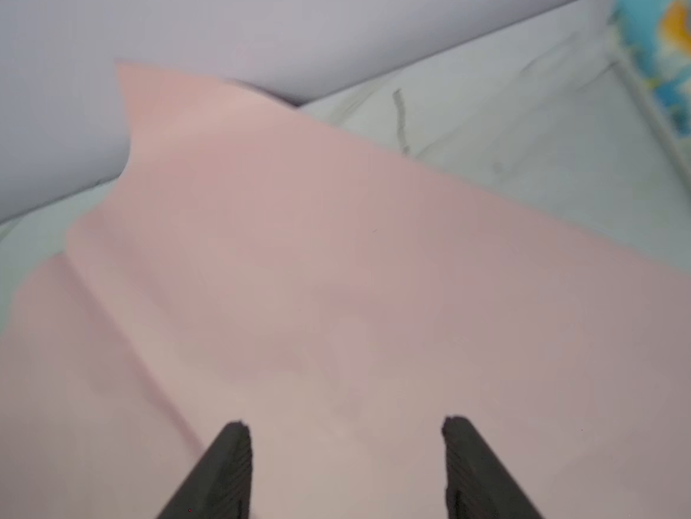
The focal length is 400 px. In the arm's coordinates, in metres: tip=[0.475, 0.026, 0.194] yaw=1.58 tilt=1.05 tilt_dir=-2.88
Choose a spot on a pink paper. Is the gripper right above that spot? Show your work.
Pink paper: pixel (292, 284)
Where the gripper would land: (455, 451)
Gap right in the image ≈ -0.112 m
Gap up in the image ≈ 0.112 m
Image right, in the arm's axes = (cos(yaw), sin(yaw)) = (cos(1.58), sin(1.58)) = (-0.009, 1.000)
Image up, in the arm's axes = (-sin(yaw), cos(yaw)) = (-1.000, -0.009)
Move = gap right × image right + gap up × image up = -0.112 × (-0.009, 1.000) + 0.112 × (-1.000, -0.009) = (-0.111, -0.113) m
Goal = tip + move = (0.475, 0.026) + (-0.111, -0.113) = (0.364, -0.087) m
Distance to move = √((-0.111)² + (-0.113)²) = 0.158 m
Lined up (within 0.02 m)? 0.158 ≥ 0.02, so no
